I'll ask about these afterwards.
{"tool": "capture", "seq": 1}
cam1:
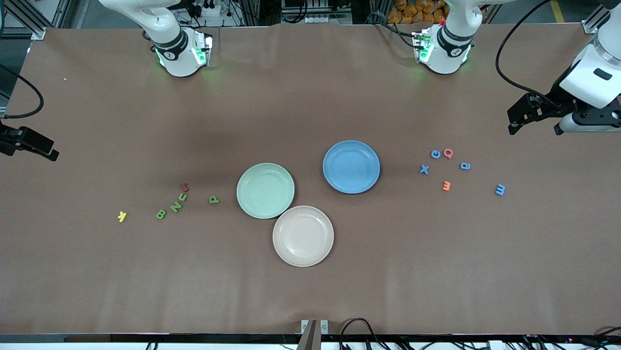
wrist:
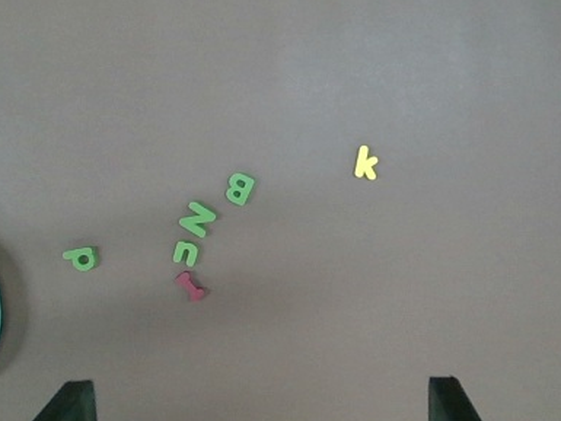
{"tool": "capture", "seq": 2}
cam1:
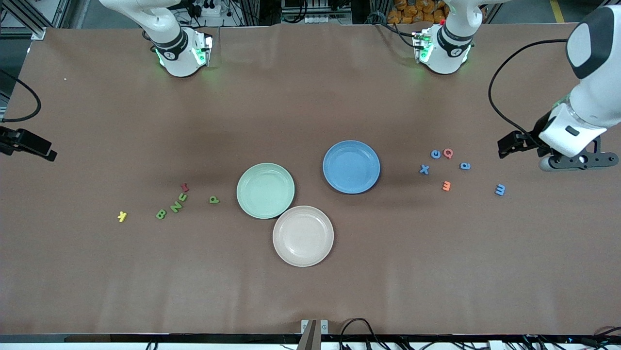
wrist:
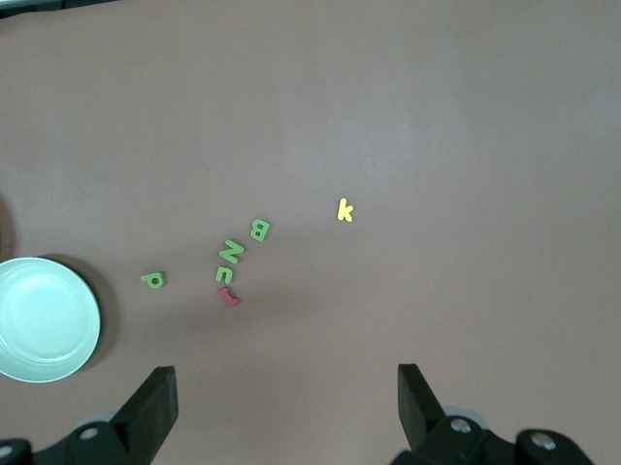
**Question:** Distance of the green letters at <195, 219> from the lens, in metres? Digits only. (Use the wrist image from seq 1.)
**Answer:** 0.605

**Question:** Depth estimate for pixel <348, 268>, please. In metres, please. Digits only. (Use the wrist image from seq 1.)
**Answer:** 0.611

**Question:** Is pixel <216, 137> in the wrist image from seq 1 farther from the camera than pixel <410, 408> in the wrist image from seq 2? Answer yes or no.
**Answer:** yes

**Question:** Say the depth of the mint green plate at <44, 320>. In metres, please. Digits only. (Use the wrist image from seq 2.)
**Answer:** 0.592

